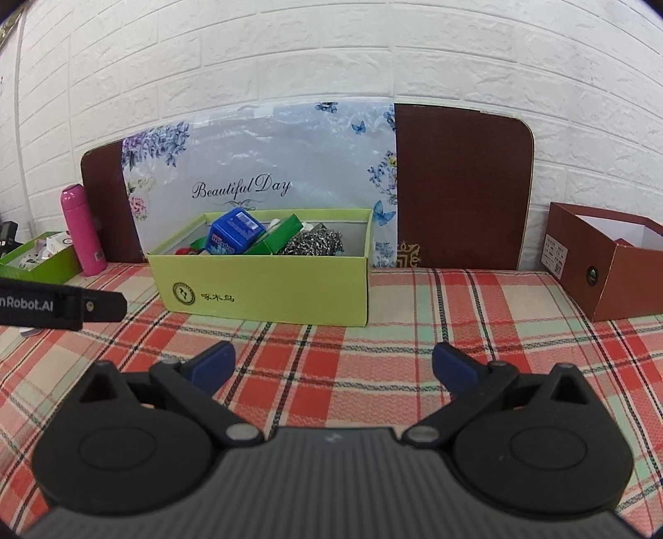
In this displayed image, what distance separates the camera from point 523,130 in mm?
353

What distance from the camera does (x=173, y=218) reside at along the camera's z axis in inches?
19.44

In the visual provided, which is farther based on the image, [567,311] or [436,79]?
[436,79]

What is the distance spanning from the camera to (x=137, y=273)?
49.4 cm

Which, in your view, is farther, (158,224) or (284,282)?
(158,224)

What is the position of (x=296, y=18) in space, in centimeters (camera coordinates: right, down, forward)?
(-5.5, -37.5, 34.4)

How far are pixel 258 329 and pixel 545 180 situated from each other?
0.48 m

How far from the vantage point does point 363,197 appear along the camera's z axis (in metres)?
0.43

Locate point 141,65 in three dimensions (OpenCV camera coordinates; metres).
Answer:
(-0.352, -0.376, 0.390)

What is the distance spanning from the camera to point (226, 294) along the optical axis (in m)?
0.35

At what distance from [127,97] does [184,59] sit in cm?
14.8

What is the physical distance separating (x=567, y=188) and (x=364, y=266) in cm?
39.6

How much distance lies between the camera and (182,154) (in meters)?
0.44

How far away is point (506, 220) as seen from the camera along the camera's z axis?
0.41 metres

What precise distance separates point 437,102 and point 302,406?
0.42 metres

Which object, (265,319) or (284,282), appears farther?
(265,319)

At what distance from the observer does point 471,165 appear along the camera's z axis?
391mm

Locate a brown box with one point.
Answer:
(609, 265)
